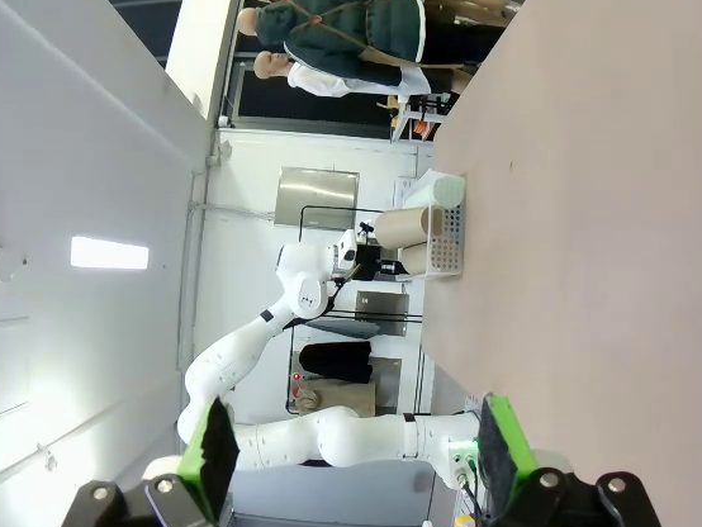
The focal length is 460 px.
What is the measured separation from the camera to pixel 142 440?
10.252 feet

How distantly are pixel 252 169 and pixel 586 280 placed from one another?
428.6 cm

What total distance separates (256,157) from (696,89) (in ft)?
14.572

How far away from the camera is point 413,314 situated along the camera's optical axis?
4214 millimetres

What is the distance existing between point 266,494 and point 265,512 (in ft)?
0.621

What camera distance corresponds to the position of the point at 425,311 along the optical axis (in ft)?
3.874

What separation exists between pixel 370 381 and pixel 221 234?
1.995 meters

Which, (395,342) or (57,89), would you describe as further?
(395,342)

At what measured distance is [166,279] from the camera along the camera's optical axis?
370.8 cm

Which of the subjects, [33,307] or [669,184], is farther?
[33,307]

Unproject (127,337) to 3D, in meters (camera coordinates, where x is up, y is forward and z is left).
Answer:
(-0.514, 2.930, 1.558)

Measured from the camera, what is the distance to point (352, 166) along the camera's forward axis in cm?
438.6

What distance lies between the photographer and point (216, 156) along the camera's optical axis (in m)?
4.409

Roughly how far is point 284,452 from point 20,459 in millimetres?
1591

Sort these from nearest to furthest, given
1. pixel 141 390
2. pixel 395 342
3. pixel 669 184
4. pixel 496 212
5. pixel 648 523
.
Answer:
pixel 648 523 → pixel 669 184 → pixel 496 212 → pixel 141 390 → pixel 395 342

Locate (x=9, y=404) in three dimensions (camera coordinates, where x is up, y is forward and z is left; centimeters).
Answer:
(-62.7, 158.6, 152.4)

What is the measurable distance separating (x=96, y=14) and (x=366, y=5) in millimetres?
1459

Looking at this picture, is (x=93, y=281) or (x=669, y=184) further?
(x=93, y=281)

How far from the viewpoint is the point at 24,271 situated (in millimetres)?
1749

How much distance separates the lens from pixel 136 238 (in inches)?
119.20

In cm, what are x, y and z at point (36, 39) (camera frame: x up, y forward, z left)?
(100.4, 154.1, 140.5)

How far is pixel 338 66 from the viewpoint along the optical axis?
1.978 m

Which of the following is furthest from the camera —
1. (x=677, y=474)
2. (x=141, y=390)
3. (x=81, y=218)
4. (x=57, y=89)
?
(x=141, y=390)
